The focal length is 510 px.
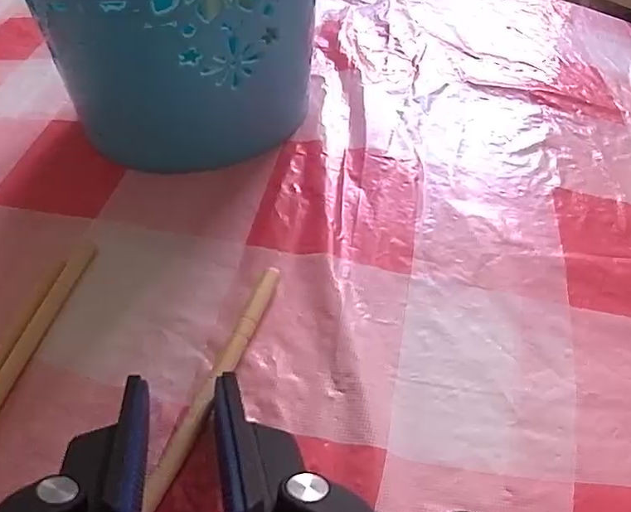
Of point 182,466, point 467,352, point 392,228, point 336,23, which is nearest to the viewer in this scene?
point 182,466

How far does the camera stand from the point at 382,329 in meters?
0.145

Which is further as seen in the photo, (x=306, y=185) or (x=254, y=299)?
(x=306, y=185)

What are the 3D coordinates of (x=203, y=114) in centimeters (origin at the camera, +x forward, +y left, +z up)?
(16.6, 3.6, 4.8)

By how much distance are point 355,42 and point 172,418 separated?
0.679ft

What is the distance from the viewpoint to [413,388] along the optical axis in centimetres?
13.3

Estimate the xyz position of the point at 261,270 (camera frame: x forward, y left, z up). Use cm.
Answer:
(15.7, 1.7, -0.4)

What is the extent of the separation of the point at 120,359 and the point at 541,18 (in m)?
0.319

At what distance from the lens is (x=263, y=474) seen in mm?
83

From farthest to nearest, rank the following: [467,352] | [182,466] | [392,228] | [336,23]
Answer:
[336,23] → [392,228] → [467,352] → [182,466]

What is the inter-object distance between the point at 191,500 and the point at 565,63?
28.0cm

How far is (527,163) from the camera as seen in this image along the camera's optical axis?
19.5 centimetres

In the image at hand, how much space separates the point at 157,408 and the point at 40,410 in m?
0.034

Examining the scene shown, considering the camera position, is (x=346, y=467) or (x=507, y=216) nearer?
(x=346, y=467)

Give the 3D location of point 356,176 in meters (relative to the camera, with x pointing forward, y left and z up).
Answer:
(0.185, -0.015, 0.029)

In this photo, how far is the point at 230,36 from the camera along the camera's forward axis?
146 mm

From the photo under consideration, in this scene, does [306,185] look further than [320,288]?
Yes

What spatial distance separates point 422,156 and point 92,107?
12.6 centimetres

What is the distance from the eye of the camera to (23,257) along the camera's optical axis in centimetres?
15.6

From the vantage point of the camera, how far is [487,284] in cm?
15.7

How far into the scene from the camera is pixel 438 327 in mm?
146

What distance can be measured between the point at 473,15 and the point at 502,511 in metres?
0.273

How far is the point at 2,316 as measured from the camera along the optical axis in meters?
0.140
